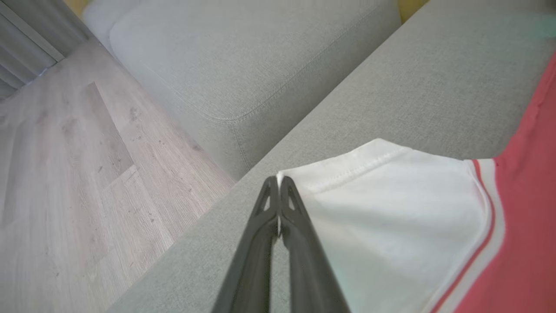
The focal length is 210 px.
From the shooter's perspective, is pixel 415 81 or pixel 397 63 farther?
pixel 397 63

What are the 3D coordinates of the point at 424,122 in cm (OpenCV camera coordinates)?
(15.3, -4.5, 21.8)

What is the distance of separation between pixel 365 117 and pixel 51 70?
321.0 centimetres

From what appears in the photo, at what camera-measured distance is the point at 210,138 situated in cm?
43.0

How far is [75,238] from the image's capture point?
772 mm

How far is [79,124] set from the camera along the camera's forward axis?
4.091ft

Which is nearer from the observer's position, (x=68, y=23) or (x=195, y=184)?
(x=195, y=184)

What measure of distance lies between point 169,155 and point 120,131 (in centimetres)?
43.6

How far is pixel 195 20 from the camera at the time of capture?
596 mm

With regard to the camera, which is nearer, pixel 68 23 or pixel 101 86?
pixel 101 86

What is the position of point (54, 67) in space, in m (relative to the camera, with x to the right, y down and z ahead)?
(-2.347, -1.033, 2.093)

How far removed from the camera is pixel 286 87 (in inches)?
15.51

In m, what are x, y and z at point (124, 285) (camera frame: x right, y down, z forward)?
(-0.454, 0.356, 0.607)

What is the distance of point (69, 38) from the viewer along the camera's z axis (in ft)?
7.172

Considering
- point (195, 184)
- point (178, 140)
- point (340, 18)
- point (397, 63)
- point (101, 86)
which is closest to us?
point (397, 63)

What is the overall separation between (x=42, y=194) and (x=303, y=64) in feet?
4.511

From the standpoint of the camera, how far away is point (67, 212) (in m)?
0.860

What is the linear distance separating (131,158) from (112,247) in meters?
0.393

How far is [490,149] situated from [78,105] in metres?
2.018

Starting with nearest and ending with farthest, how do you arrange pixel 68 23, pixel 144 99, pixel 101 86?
pixel 144 99, pixel 101 86, pixel 68 23

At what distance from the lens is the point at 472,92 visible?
0.723ft

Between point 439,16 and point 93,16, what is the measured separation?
1.859 metres

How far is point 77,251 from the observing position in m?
0.738
